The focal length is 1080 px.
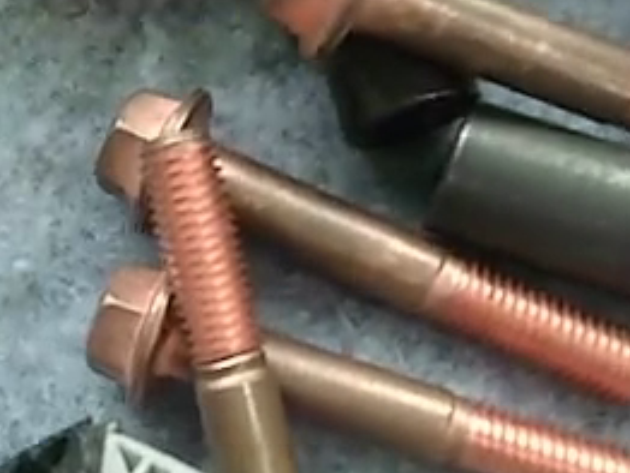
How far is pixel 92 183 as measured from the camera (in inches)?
5.99

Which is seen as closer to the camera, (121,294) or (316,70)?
(121,294)

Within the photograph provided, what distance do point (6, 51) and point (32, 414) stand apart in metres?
0.054

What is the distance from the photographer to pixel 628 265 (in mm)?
132

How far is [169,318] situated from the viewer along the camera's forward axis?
13.2cm

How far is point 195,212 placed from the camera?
125 mm

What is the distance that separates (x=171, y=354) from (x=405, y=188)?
0.040 metres

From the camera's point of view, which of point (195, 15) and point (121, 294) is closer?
point (121, 294)

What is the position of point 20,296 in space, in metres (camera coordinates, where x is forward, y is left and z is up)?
(0.149, 0.041, -0.008)

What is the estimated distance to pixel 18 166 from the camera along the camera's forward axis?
0.502 ft

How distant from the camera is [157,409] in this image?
0.145 m

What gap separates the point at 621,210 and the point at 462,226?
1.8 cm

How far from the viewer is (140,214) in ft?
0.465

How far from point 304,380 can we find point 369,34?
4.3 centimetres

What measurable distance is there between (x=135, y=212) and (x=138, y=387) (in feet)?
0.081

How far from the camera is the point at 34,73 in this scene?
156 millimetres

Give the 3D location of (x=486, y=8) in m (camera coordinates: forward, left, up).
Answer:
(0.132, -0.020, 0.026)

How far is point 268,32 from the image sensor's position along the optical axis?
0.512ft

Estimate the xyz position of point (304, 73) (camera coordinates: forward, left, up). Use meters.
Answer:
(0.155, 0.002, 0.023)
